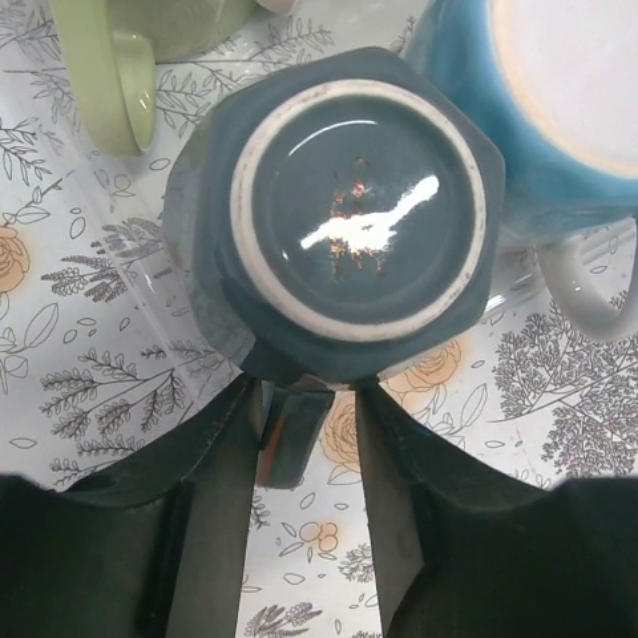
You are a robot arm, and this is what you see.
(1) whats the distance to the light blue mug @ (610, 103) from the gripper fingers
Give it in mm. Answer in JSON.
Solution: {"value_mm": 102}
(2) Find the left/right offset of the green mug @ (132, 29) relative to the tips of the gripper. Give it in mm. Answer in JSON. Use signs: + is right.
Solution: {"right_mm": -56}
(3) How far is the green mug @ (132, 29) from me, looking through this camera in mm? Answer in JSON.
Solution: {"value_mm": 161}
